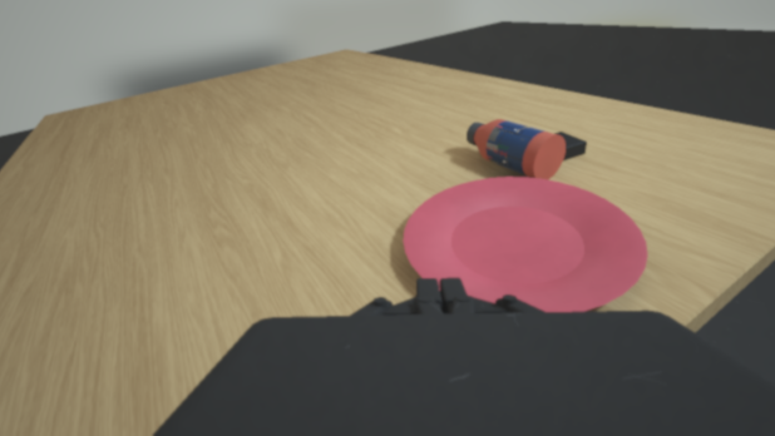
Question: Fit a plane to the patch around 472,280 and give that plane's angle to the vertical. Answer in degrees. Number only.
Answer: 72

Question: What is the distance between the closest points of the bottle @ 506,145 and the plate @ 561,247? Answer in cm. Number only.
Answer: 0.6

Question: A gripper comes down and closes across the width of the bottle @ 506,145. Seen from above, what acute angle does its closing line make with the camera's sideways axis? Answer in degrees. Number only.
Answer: 28

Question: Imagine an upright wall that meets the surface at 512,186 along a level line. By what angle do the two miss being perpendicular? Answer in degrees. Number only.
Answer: 12

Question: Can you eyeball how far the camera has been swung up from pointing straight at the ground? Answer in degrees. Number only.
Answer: 57

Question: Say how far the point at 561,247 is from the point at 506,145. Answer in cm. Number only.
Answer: 15.0

